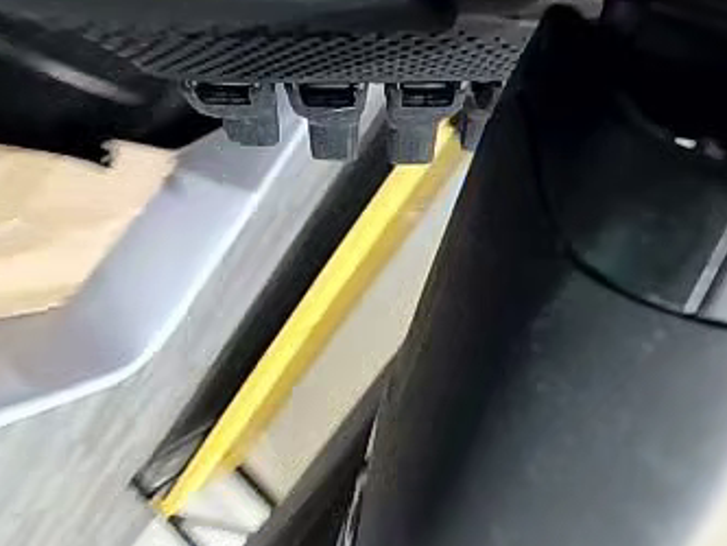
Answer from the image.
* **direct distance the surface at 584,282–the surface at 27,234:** 0.49 meters
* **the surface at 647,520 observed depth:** 0.07 meters
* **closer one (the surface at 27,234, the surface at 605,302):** the surface at 605,302
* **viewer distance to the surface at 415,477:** 0.08 meters
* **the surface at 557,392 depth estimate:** 0.06 meters
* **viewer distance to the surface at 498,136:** 0.06 meters
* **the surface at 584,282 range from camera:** 0.06 meters
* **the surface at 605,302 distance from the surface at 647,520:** 0.03 meters
